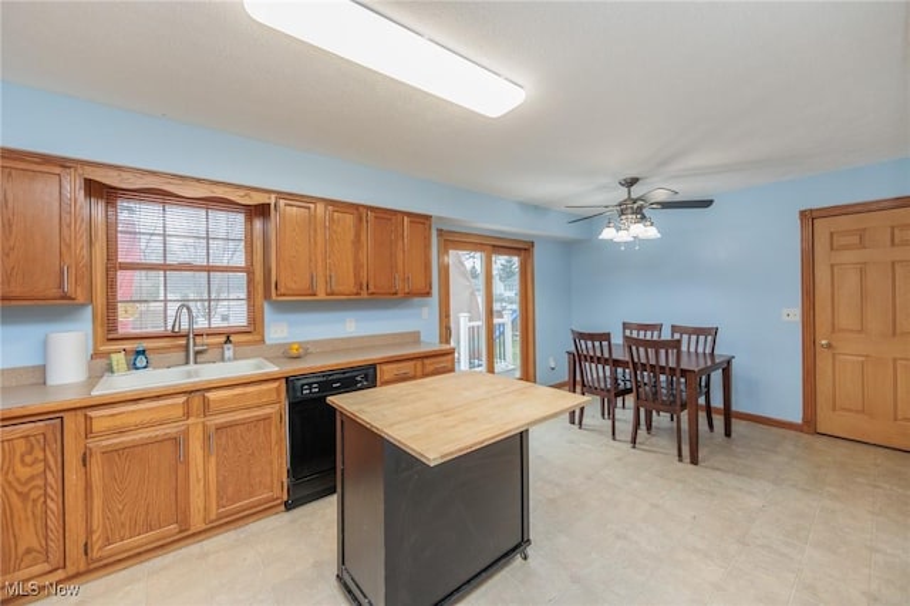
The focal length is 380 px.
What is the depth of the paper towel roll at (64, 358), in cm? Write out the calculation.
Opposite edges: (67, 331), (67, 384)
True span ≈ 28.5 cm
Apparent span = 384 - 331 = 53 px
Depth = focal length · true span / apparent span = 380 · 28.5 / 53 = 204.3 cm
